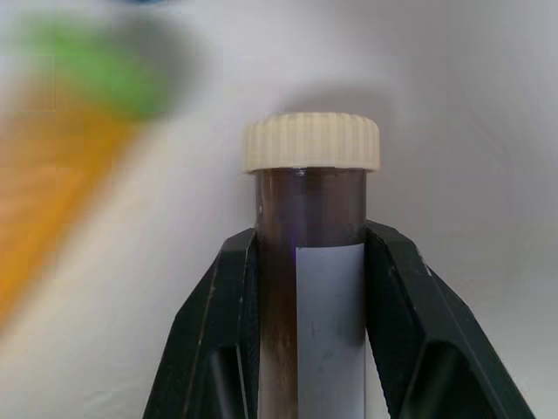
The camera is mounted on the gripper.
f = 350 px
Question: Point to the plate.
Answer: Plate not found

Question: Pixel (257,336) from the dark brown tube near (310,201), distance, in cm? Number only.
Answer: 3.3

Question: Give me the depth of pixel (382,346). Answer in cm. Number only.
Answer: 7.4

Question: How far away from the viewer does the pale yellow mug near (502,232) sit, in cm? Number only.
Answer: Pale yellow mug not visible

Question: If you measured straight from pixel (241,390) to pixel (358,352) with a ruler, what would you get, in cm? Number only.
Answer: 3.1

